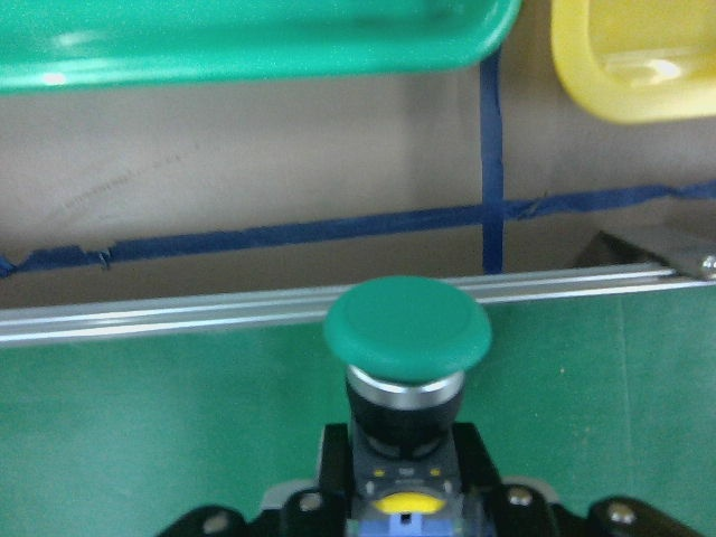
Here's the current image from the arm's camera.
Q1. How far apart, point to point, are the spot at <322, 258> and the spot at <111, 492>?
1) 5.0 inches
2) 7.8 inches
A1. 1

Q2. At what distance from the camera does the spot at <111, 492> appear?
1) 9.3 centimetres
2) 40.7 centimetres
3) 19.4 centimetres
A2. 3

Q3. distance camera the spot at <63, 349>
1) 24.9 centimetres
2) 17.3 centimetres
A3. 2

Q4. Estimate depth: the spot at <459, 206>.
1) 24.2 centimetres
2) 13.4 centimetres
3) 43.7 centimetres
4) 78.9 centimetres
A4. 1

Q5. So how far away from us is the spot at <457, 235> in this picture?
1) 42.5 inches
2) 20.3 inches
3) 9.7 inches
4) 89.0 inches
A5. 3

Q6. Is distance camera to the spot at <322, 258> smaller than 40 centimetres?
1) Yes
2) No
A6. 1

